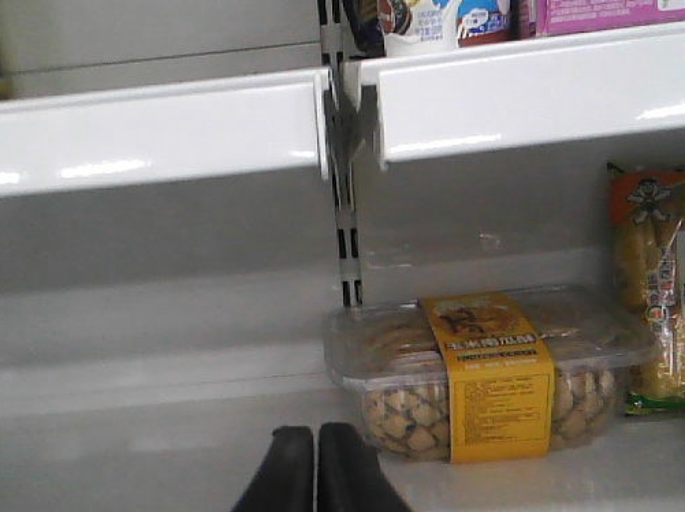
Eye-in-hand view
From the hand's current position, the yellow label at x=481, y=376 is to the right.
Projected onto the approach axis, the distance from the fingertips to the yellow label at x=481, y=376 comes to 12.5 in.
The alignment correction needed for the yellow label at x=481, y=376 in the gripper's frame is 4.8 in right and 5.7 in down.
